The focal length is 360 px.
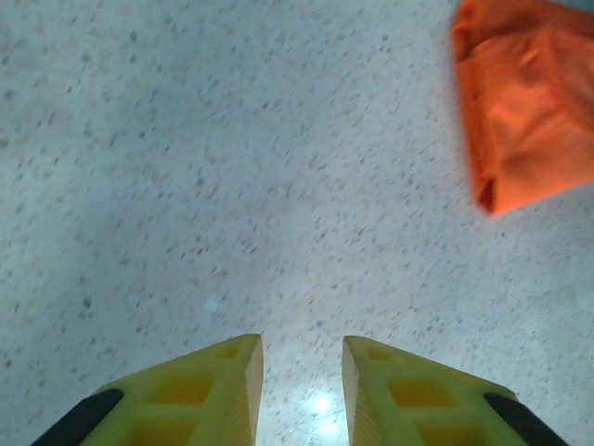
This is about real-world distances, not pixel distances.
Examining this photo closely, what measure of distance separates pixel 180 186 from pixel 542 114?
0.903ft

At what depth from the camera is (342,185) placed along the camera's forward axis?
24.5cm

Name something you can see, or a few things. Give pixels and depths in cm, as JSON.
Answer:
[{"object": "t-shirt", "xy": [524, 103], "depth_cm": 27.4}]

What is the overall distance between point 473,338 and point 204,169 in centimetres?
25.2

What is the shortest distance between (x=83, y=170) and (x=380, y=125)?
0.620 feet

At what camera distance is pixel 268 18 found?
0.223 m

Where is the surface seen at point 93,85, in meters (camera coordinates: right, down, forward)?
(-0.105, -0.071, 0.184)

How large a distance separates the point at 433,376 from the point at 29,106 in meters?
0.206

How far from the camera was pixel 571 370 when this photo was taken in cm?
35.2

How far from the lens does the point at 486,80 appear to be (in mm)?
270

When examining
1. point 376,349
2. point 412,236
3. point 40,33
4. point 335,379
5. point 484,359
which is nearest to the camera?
point 376,349

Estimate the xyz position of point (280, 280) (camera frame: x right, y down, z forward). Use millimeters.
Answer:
(-10, 36, 226)

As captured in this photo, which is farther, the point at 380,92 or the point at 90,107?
the point at 380,92

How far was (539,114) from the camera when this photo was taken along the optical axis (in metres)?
0.278

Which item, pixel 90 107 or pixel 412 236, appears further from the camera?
pixel 412 236

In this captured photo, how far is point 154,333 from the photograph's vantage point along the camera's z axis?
7.71 inches

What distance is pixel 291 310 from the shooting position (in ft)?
0.752

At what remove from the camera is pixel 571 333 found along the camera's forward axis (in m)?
0.352
